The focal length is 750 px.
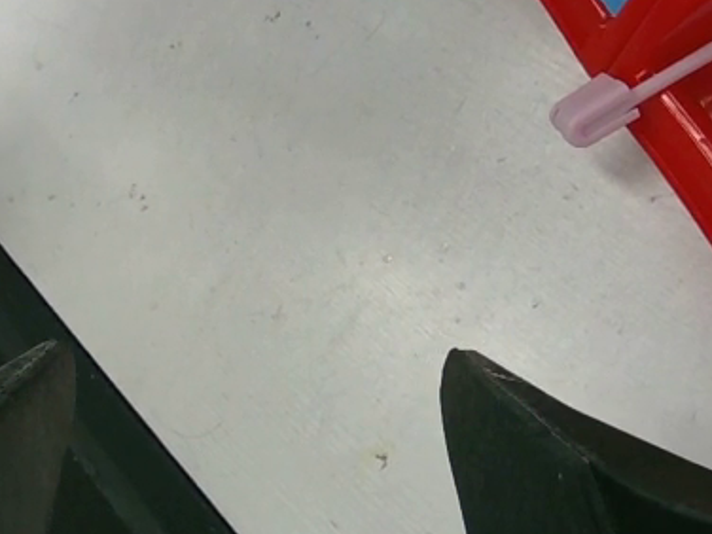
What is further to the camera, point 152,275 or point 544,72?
point 152,275

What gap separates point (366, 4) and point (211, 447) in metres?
0.280

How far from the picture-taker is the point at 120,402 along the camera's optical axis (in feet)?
1.646

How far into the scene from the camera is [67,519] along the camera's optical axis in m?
0.526

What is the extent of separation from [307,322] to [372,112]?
0.402 feet

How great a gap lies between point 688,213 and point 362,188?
15.9 cm

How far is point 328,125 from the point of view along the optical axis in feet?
1.387

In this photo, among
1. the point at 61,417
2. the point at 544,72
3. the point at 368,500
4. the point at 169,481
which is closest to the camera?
the point at 61,417

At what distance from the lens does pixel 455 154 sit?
386mm

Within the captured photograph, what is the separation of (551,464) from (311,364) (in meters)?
0.335

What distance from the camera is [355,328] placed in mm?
412

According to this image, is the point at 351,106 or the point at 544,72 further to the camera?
the point at 351,106

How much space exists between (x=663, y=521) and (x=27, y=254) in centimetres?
56.5

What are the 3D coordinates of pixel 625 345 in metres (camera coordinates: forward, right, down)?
(0.344, 0.118, 0.035)

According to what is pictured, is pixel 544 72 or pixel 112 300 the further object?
pixel 112 300

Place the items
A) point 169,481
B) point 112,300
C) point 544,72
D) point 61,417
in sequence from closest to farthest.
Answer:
1. point 61,417
2. point 544,72
3. point 169,481
4. point 112,300

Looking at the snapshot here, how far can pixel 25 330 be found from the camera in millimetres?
553

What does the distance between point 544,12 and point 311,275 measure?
0.593ft

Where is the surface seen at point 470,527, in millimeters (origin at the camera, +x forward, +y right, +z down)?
(131, 19, 45)

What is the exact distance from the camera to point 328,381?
1.375 ft

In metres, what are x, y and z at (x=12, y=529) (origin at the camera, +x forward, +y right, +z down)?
(0.107, -0.052, 0.040)

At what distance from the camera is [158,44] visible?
1.613 feet

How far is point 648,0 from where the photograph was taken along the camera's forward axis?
0.278 metres
